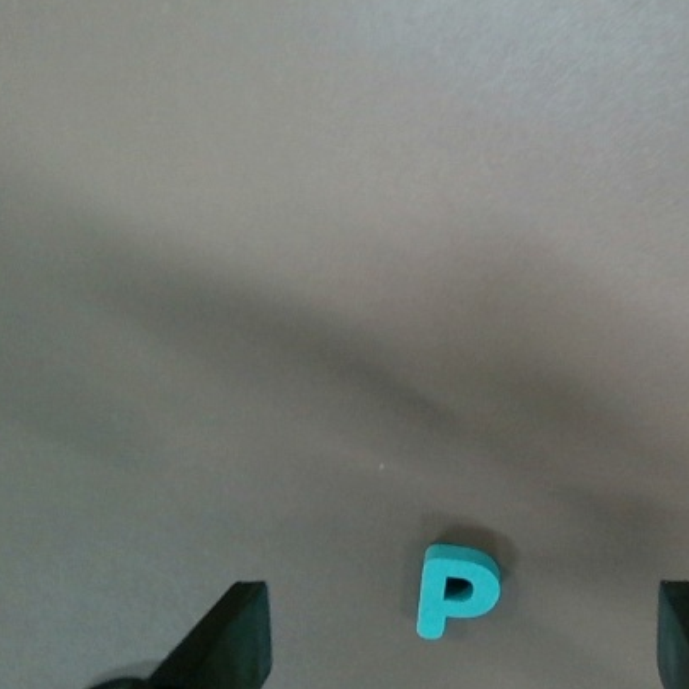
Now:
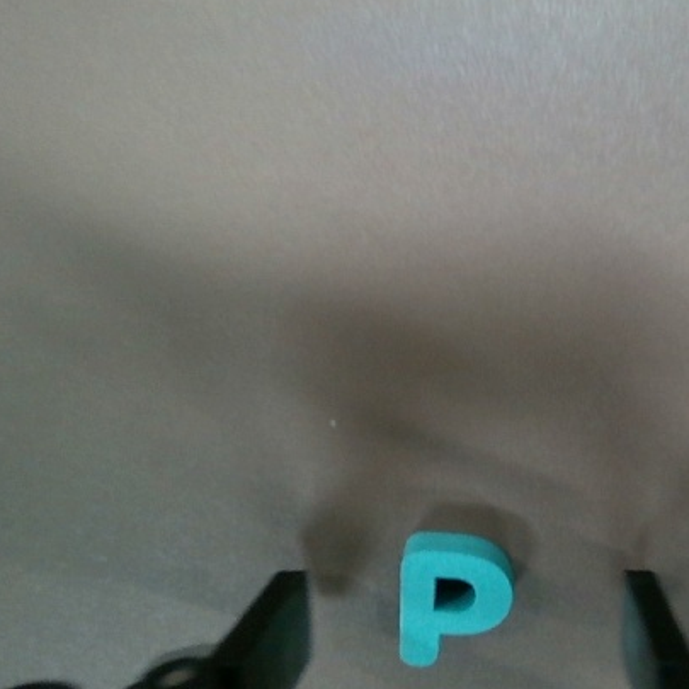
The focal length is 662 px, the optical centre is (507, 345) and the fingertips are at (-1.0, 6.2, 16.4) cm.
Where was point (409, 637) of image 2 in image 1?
[424, 617]
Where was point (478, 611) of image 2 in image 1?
[474, 602]
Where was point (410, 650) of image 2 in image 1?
[424, 627]
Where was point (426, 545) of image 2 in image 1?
[441, 554]
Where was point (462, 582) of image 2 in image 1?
[464, 581]
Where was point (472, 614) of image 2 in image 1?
[469, 604]
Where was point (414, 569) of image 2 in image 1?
[432, 570]
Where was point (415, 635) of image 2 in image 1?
[429, 616]
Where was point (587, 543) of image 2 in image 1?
[554, 558]
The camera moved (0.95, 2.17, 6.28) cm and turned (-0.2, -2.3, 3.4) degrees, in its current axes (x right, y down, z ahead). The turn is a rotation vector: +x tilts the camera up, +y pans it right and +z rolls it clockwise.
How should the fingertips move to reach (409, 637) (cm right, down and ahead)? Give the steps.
In image 1: (424, 617)
Lens distortion: small
With the camera's turn undone = (424, 617) rotated by (0.2, 2.3, -3.4) degrees = (467, 617)
Shift in x = 467 - 409 = 58 px
Pixels from centre = 467 - 507 = -40 px
Depth = (focal length * move right - pixels from centre * move ahead) / shift = (662 * 0.95 - (-40) * 6.28) / 58 = (628.9 - (-251.2)) / 58 = 880.1 / 58 = 15.2 cm
Right of the camera = (x - centre x) * depth / focal length = (409 - 507) * 15.2 / 662 = -2.3 cm
Down from the camera = (y - centre y) * depth / focal length = (637 - 345) * 15.2 / 662 = 6.7 cm
Offset = (right, down, depth) - fingertips = (-2.3, 6.7, 15.2) - (-1.0, 6.2, 16.4) = (-1.3, 0.5, -1.2) cm
Between the fingers? yes
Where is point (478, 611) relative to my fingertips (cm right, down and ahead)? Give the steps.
In image 1: (474, 602)
Lens distortion: small
With the camera's turn undone = (474, 602) rotated by (0.2, 2.3, -3.4) degrees = (516, 600)
Shift in x = 516 - 478 = 38 px
Pixels from centre = 516 - 507 = 9 px
Depth = (focal length * move right - pixels from centre * move ahead) / shift = (662 * 0.95 - 9 * 6.28) / 38 = (628.9 - 56.52) / 38 = 572.38 / 38 = 15.1 cm
Right of the camera = (x - centre x) * depth / focal length = (478 - 507) * 15.1 / 662 = -0.7 cm
Down from the camera = (y - centre y) * depth / focal length = (611 - 345) * 15.1 / 662 = 6.1 cm
Offset = (right, down, depth) - fingertips = (-0.7, 6.1, 15.1) - (-1.0, 6.2, 16.4) = (0.3, -0.1, -1.3) cm
Between the fingers? yes
